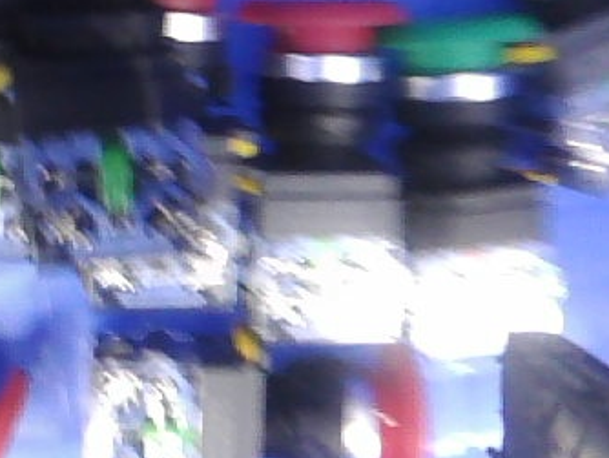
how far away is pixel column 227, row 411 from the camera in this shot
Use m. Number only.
0.190
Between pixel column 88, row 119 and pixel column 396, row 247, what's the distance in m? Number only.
0.070
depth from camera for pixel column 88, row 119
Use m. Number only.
0.159
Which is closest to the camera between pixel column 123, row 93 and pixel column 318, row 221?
pixel column 123, row 93
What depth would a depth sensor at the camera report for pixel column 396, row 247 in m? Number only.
0.190
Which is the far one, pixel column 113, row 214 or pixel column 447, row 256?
pixel column 447, row 256
